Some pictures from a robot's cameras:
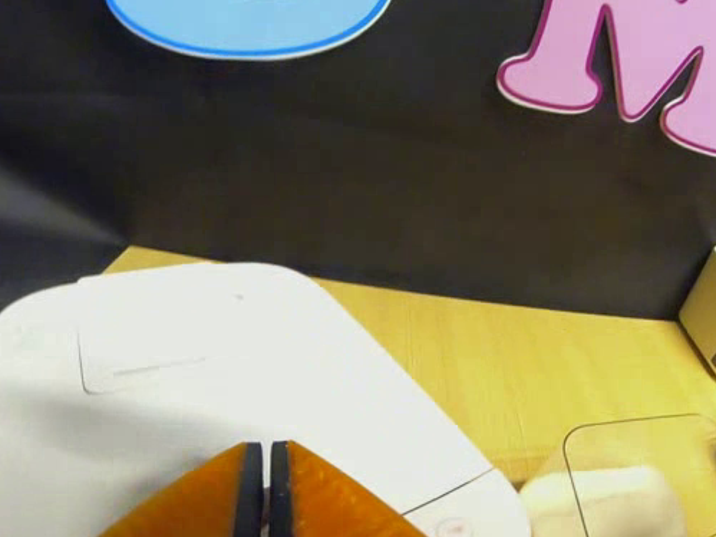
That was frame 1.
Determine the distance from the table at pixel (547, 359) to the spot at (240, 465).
distance from the table at pixel (547, 359) to the spot at (240, 465) is roughly 0.547 meters
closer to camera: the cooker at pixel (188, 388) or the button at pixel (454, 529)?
Of the button at pixel (454, 529) and the cooker at pixel (188, 388), the one nearer the lens is the button.
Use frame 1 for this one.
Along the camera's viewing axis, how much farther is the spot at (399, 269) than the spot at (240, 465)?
Along the optical axis, the spot at (399, 269) is offset behind the spot at (240, 465) by 0.475 meters.
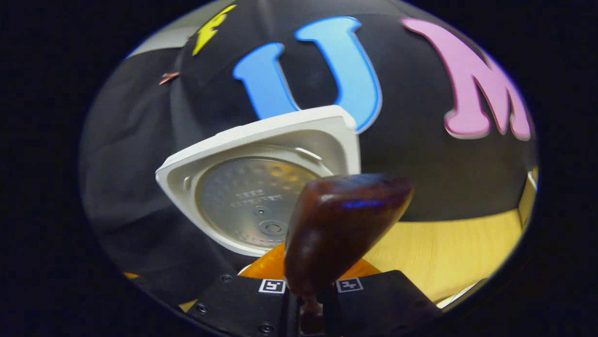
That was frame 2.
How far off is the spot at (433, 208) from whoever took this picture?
From where the picture was taken, the spot at (433, 208) is about 0.278 meters away.
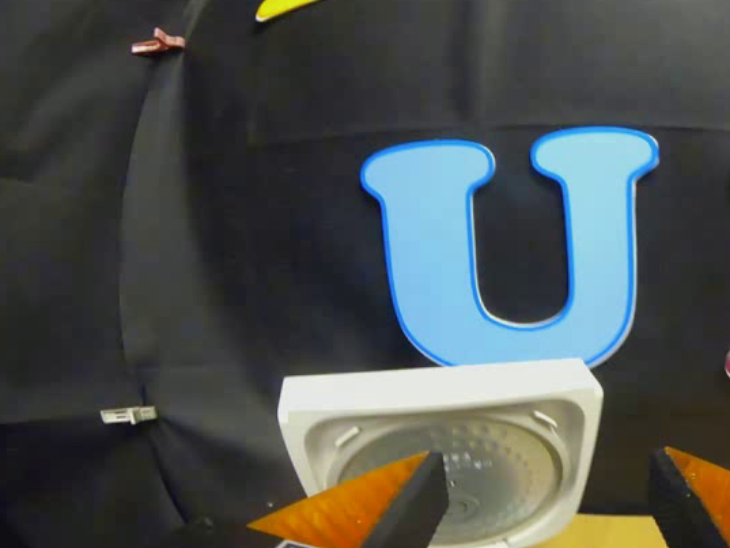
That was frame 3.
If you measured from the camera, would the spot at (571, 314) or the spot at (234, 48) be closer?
Of the spot at (234, 48) and the spot at (571, 314), the one nearer the lens is the spot at (571, 314).
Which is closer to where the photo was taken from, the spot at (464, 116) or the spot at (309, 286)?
Depth-wise, of the spot at (464, 116) and the spot at (309, 286), the nearer is the spot at (464, 116).
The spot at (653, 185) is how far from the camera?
The estimated depth of the spot at (653, 185) from the camera is 0.344 meters.
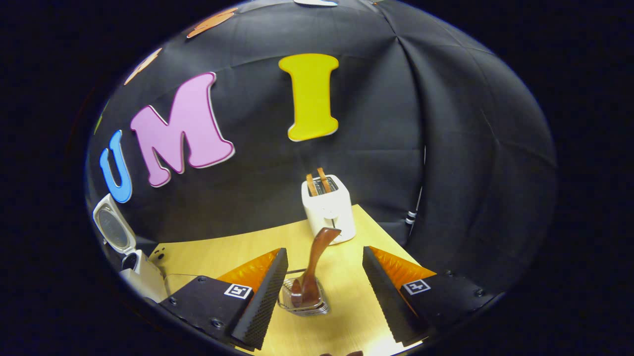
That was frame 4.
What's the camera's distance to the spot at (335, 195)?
The spot at (335, 195) has a depth from the camera of 0.392 meters.
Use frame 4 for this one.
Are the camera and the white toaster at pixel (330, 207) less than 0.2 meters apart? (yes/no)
No.
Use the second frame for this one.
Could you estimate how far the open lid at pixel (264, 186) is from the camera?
The open lid at pixel (264, 186) has a depth from the camera of 0.151 meters.
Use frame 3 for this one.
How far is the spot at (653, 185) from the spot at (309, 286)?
The 3D distance between the spot at (653, 185) and the spot at (309, 286) comes to 0.446 meters.
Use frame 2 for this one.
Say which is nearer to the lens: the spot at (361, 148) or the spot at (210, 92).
Between the spot at (361, 148) and the spot at (210, 92), the one more in the foreground is the spot at (361, 148).
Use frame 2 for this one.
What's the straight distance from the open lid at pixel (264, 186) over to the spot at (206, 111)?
The direct distance between the open lid at pixel (264, 186) and the spot at (206, 111) works out to 0.452 meters.
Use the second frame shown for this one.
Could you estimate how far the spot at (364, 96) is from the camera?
The camera is separated from the spot at (364, 96) by 0.217 meters.
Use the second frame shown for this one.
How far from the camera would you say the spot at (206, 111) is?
Along the camera's viewing axis, the spot at (206, 111) is 0.421 meters out.
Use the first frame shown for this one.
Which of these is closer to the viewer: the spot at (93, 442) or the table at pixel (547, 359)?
Between the table at pixel (547, 359) and the spot at (93, 442), the nearer to the camera turns out to be the spot at (93, 442).
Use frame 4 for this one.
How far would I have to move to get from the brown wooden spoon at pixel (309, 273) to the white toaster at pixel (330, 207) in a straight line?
Measured in 3D, the distance from the brown wooden spoon at pixel (309, 273) to the white toaster at pixel (330, 207) is 0.192 meters.
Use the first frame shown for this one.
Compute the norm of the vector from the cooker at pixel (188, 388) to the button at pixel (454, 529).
Measured in 3D, the distance from the cooker at pixel (188, 388) to the button at pixel (454, 529) is 0.137 meters.
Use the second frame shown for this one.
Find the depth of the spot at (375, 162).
The range from the camera to the spot at (375, 162) is 0.286 meters.
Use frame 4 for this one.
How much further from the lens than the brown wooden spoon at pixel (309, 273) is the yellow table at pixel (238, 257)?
The range offset of the yellow table at pixel (238, 257) beyond the brown wooden spoon at pixel (309, 273) is 0.205 meters.
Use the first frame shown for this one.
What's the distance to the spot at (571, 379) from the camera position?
The distance between the lens and the spot at (571, 379) is 0.550 meters.
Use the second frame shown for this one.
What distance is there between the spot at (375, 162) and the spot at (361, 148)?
Going straight from the spot at (375, 162) to the spot at (361, 148) covers 0.044 meters.
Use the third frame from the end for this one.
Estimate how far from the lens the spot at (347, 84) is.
The camera is separated from the spot at (347, 84) by 0.217 meters.
